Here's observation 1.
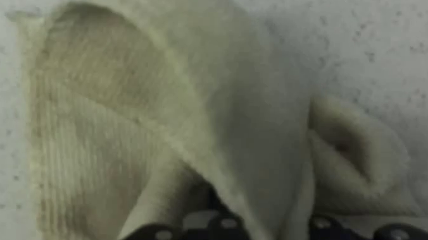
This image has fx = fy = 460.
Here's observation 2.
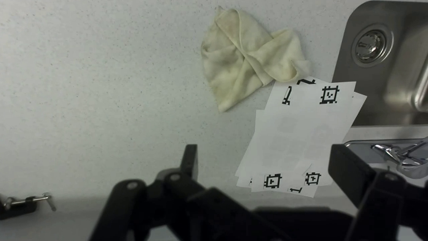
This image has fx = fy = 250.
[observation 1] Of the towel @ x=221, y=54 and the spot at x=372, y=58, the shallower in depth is the towel @ x=221, y=54.
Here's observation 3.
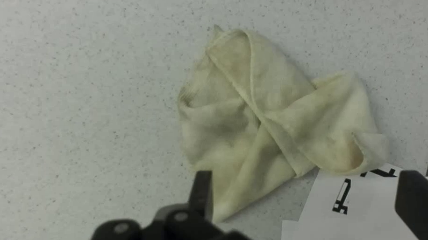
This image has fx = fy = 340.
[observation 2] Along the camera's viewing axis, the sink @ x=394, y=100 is 55.6 centimetres out.
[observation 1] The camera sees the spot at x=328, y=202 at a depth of 15.9 centimetres.
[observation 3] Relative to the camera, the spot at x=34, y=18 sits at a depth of 32.1 centimetres.
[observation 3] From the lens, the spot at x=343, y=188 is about 36.4 centimetres away.
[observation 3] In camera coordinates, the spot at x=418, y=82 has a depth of 34.2 centimetres.
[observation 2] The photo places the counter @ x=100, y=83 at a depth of 46.6 centimetres.
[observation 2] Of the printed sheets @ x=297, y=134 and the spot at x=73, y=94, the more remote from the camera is the printed sheets @ x=297, y=134.
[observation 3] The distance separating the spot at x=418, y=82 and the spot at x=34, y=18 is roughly 37.2 centimetres.
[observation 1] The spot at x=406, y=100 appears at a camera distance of 18.5 centimetres.
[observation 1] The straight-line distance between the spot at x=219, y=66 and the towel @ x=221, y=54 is 0.4 centimetres.
